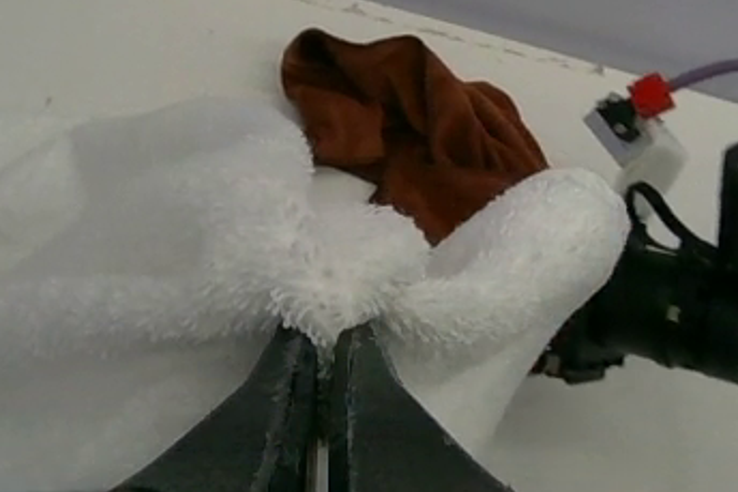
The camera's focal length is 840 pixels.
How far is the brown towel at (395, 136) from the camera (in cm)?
57.6
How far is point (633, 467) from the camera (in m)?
0.556
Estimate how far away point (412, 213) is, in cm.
56.5
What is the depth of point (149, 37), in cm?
57.5
